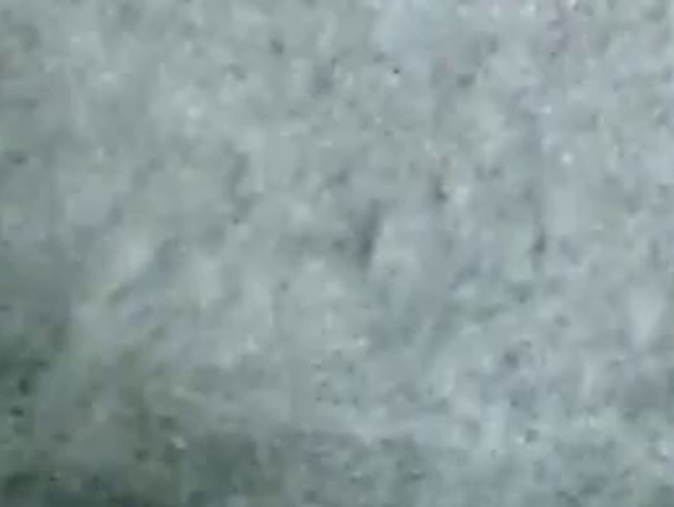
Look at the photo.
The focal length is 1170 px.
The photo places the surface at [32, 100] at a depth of 6in.
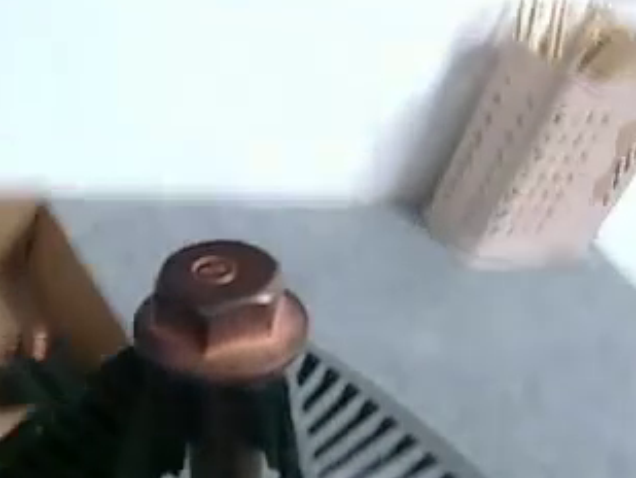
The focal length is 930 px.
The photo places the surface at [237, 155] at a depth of 24in.
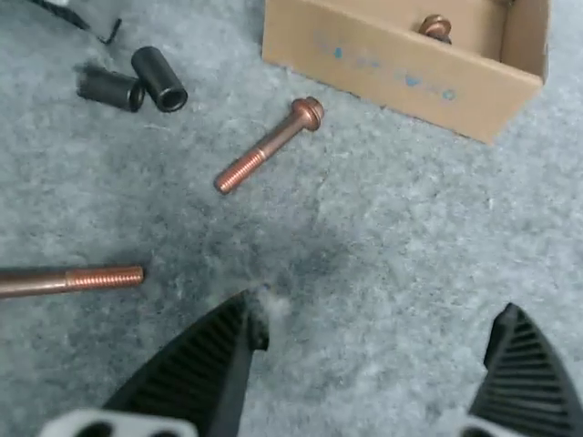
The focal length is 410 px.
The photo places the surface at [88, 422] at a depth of 3in.
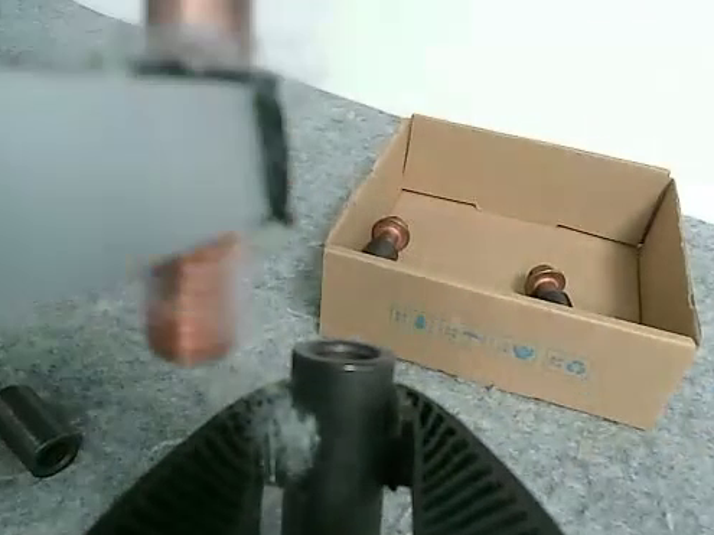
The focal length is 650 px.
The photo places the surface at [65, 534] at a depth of 8in.
